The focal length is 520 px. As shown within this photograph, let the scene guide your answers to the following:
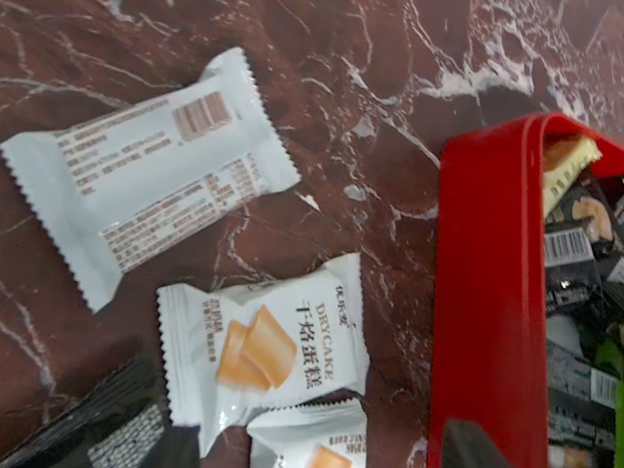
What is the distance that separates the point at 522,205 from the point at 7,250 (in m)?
0.204

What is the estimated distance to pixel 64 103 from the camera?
179 mm

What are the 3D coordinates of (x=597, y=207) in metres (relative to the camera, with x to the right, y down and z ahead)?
(0.160, -0.015, 0.294)

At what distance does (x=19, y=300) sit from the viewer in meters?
0.171

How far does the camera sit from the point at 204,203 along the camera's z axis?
0.189 metres

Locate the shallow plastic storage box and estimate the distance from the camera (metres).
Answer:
[486, 289], 0.247 metres

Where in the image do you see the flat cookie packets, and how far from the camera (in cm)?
(261, 355), 20.0 cm

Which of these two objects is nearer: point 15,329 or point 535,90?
point 15,329

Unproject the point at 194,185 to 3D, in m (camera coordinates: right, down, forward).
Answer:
(-0.042, -0.017, 0.187)

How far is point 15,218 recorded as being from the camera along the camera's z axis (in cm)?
17.0

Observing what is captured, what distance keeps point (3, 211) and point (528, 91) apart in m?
0.309

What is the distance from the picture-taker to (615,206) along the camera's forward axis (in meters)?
0.317

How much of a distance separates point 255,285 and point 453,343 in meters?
0.106

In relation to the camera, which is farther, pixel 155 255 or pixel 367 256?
pixel 367 256

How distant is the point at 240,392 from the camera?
19.5 centimetres

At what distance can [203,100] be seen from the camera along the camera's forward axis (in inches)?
7.43

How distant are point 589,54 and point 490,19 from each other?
0.401 ft

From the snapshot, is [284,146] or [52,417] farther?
[284,146]

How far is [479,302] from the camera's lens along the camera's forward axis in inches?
9.81
